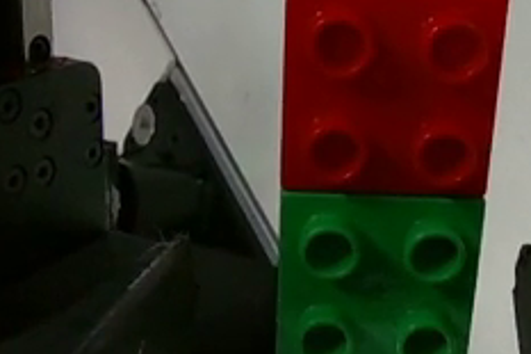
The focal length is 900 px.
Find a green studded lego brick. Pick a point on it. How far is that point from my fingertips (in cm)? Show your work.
Where the fingertips would meet: pixel (352, 262), depth ~ 14.9 cm
Green studded lego brick: pixel (377, 270), depth ~ 14.0 cm
Forward = object depth - fingertip depth = 14.0 - 14.9 = -0.9 cm
Right of the fingertips ~ 0.4 cm
Down from the fingertips ~ 0.0 cm
Total distance = sqrt(forward**2 + right**2 + down**2) = sqrt((-0.9)**2 + 0.4**2 + 0.0**2) = 1.0 cm
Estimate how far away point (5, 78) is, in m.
0.17
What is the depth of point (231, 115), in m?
0.59
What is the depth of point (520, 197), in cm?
41.9
